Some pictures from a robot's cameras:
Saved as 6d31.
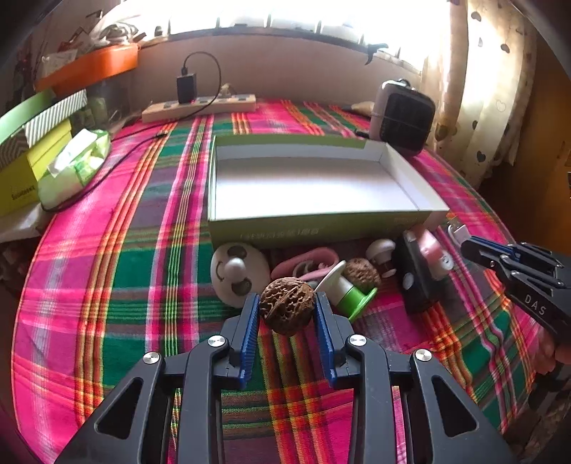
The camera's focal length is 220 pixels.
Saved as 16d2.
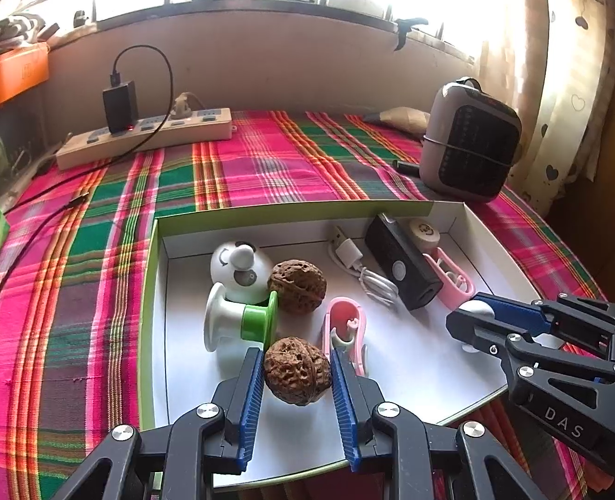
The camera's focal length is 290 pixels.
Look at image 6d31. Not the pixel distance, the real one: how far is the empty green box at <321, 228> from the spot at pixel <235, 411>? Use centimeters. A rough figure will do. 14 cm.
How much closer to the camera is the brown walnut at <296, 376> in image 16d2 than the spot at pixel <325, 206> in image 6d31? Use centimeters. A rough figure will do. 11 cm.
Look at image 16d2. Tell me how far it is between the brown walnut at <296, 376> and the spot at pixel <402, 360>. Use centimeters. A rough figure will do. 7 cm.
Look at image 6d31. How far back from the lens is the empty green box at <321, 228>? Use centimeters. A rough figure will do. 16 cm.
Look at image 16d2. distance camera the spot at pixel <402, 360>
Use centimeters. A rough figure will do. 14 cm.
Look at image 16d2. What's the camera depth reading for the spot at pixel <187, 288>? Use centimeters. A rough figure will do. 16 cm.
